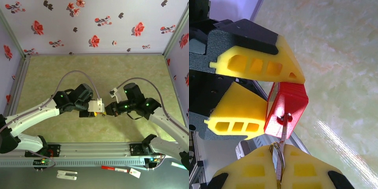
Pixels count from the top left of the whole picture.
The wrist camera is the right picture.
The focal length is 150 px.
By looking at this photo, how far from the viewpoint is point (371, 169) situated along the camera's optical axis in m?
0.23

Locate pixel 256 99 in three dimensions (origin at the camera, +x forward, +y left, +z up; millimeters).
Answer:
(137, 24, -5)

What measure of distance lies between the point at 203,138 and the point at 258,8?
23.34 inches

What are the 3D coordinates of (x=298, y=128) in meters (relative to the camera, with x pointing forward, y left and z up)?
(0.346, -0.033, -0.075)

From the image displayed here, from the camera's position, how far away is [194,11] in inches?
3.53

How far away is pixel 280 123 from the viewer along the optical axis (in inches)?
4.19

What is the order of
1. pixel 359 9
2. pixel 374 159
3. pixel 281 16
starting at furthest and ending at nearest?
1. pixel 281 16
2. pixel 359 9
3. pixel 374 159

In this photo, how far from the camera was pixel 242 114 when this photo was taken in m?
0.12

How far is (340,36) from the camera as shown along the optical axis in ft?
1.02

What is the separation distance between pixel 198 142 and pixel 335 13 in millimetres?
859

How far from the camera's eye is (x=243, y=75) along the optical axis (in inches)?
3.70

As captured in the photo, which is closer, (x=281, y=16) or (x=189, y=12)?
(x=189, y=12)

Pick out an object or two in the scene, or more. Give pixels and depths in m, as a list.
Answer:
- key [283,132]: 0.095 m

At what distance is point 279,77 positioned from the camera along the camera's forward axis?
0.338 ft

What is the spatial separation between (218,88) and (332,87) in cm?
23.0

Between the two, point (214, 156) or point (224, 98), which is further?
point (214, 156)

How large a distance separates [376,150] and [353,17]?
0.789ft

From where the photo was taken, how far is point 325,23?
1.122ft
